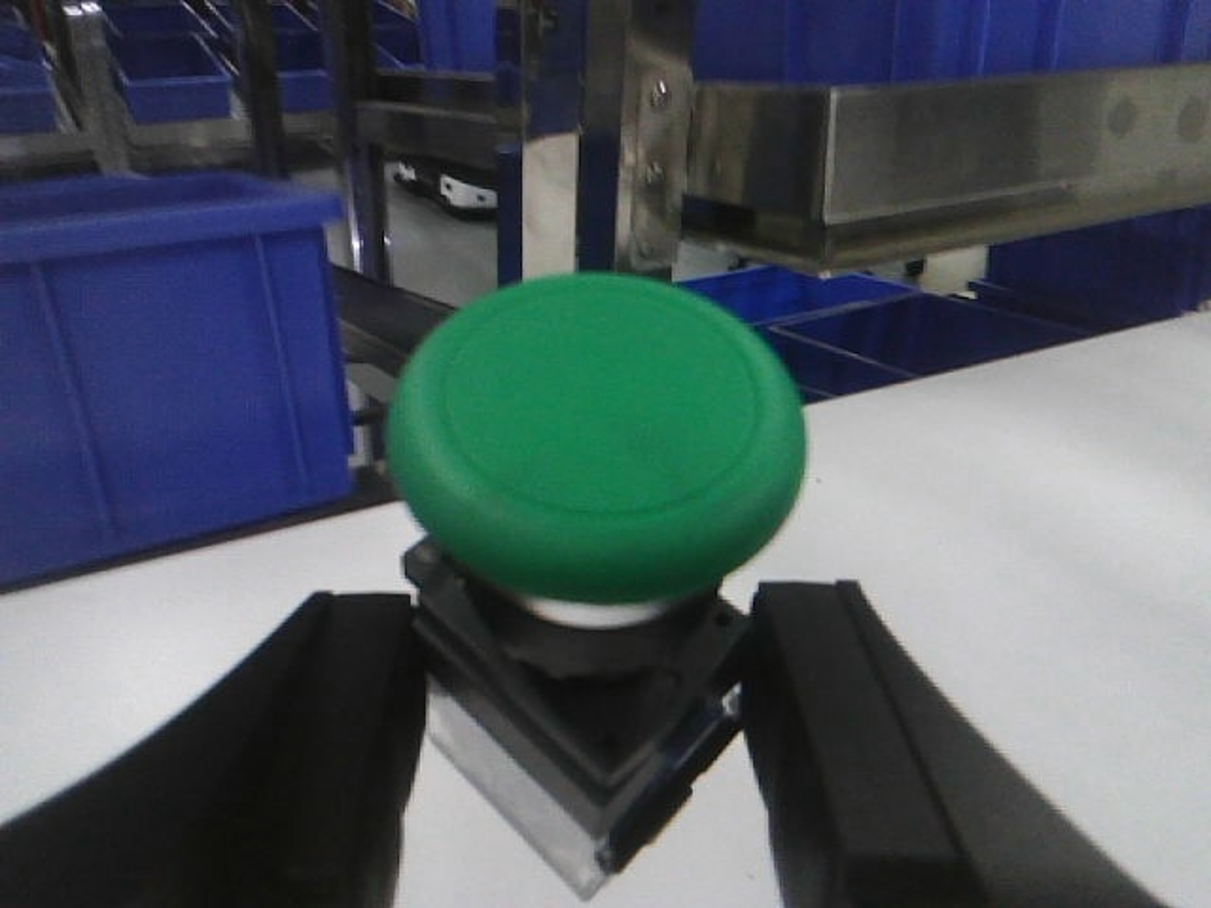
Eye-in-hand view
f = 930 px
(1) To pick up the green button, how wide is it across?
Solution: About 40 mm
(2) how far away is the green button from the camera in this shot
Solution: About 88 mm
